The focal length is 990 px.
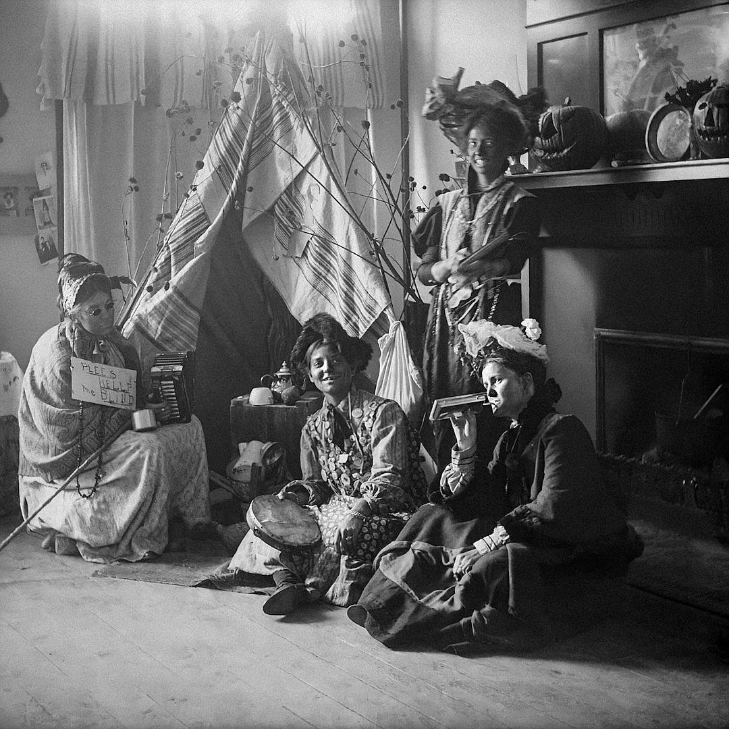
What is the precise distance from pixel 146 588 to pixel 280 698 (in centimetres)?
86

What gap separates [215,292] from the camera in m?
3.77

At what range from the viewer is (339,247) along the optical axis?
348cm

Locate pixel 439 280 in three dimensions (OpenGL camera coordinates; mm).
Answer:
(228, 255, -3012)

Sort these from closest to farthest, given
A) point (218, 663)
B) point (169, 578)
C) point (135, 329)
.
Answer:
1. point (218, 663)
2. point (169, 578)
3. point (135, 329)

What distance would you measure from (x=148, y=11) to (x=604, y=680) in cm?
293

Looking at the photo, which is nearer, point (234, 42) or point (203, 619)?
point (203, 619)

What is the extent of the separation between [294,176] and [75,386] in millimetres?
1058

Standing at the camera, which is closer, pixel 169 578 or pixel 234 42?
pixel 169 578

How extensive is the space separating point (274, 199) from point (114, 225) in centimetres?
80

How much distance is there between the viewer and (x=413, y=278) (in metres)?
3.70

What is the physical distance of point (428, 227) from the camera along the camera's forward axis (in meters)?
3.07

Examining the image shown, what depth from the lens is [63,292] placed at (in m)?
3.26

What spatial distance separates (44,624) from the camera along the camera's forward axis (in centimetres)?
261

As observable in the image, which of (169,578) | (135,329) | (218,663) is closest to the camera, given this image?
(218,663)

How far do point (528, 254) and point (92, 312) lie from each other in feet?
4.63

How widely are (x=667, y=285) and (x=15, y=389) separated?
238cm

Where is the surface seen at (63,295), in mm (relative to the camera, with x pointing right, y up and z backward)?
(-992, 228, -3273)

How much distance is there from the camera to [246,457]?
3434 millimetres

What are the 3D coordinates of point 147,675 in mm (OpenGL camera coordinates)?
(-498, -713, -2279)

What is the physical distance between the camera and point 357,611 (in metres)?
2.51

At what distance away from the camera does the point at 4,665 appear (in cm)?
235

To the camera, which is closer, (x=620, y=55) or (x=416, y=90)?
(x=620, y=55)
